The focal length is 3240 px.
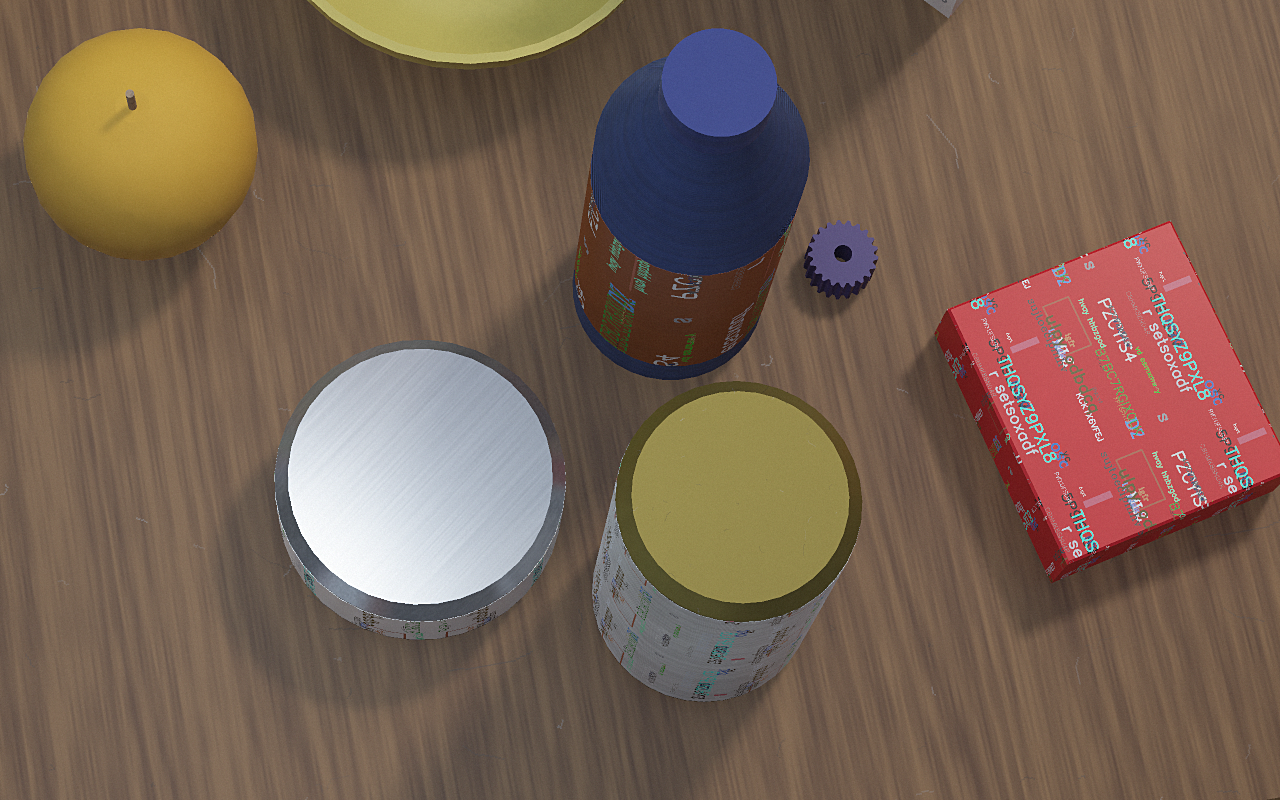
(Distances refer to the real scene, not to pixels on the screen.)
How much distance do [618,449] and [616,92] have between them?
5.51 inches

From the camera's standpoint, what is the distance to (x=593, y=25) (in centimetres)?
98.5

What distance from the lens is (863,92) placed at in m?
1.025

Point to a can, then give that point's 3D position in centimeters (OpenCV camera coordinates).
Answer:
(420, 489), at (-6.4, 2.6, 94.3)

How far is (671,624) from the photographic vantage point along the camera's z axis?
34.54 inches

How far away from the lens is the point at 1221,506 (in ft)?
3.218

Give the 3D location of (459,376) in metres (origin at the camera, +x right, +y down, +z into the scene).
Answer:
(-0.053, -0.007, 0.954)

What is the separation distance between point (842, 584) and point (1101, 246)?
13.8 cm

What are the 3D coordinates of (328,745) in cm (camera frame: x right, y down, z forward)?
(-9.2, 10.2, 95.6)

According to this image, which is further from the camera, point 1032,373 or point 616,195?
point 1032,373

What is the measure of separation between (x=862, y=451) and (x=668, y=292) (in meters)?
0.110

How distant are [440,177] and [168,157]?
10.1 cm

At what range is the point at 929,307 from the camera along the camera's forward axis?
1.007m

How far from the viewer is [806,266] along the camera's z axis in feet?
3.297

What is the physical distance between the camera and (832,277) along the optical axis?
994 millimetres

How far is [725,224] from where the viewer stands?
2.860 feet

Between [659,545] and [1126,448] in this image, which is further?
[1126,448]
